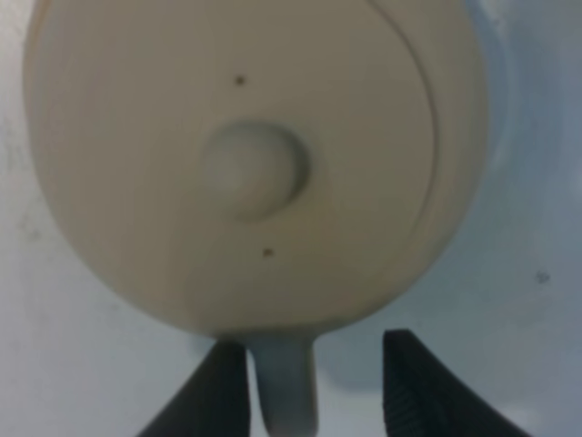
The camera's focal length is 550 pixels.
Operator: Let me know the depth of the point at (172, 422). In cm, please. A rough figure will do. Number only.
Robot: 8
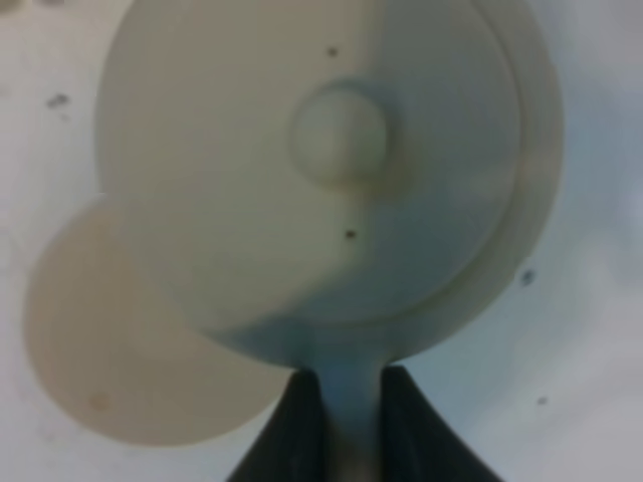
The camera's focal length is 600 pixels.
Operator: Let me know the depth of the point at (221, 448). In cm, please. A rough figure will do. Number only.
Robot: 27
